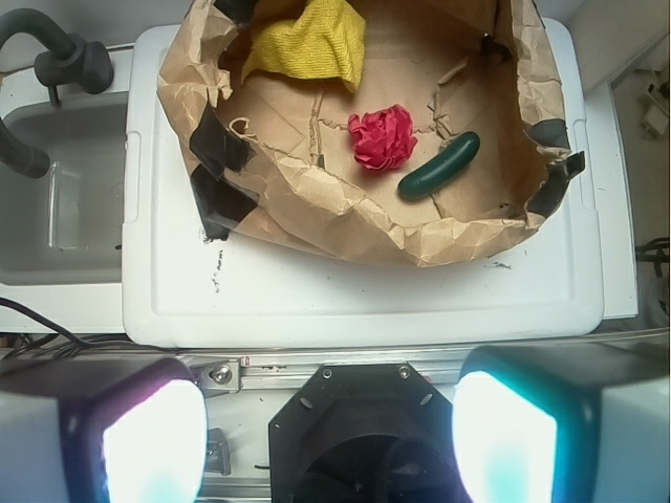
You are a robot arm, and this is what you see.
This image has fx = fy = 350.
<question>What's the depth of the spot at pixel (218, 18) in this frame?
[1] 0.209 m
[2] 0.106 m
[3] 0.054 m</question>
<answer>[1]</answer>
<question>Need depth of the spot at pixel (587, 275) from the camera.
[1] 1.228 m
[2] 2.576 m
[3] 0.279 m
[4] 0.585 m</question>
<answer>[3]</answer>
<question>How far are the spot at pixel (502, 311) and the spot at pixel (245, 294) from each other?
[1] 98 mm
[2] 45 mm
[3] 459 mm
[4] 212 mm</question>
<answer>[4]</answer>
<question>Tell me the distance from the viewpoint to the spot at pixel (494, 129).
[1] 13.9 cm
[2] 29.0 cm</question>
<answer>[2]</answer>
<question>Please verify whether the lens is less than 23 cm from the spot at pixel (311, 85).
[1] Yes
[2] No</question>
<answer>[2]</answer>
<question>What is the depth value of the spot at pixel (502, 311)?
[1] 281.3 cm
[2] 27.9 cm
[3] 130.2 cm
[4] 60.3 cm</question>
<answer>[2]</answer>
